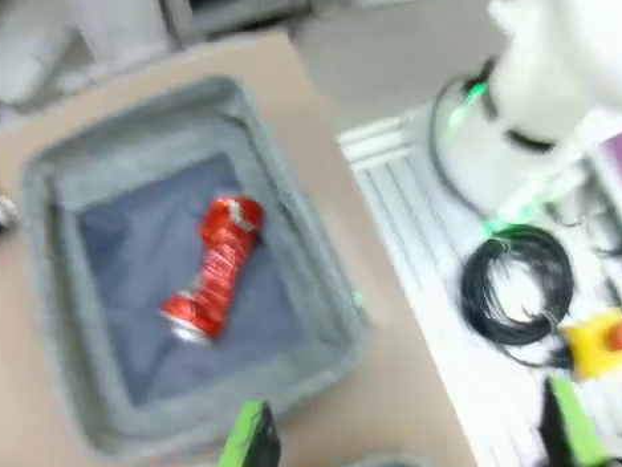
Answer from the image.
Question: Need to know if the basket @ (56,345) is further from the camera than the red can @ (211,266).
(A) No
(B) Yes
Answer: (A)

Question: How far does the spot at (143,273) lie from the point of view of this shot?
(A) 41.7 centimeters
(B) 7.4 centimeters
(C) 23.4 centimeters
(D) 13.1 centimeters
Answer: (A)

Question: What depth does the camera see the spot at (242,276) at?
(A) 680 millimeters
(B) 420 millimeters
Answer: (B)

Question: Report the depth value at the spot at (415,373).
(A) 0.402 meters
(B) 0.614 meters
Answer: (A)

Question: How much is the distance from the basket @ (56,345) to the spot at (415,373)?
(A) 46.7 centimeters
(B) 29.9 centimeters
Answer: (B)

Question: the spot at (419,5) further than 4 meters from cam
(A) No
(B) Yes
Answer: (A)

